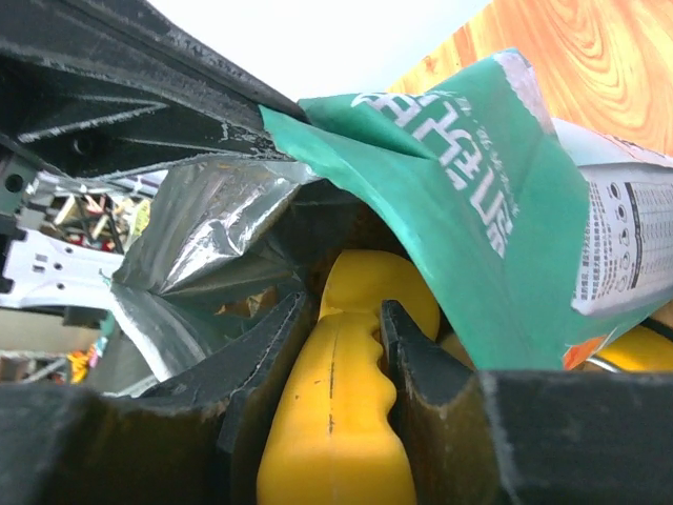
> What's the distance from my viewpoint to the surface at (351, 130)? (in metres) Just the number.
0.118
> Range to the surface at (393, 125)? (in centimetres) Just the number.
11.3
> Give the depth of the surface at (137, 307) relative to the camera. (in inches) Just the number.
5.7
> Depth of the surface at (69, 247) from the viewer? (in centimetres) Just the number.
44.2
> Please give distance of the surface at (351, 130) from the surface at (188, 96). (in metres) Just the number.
0.042
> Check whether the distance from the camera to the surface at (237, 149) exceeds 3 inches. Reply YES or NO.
YES.
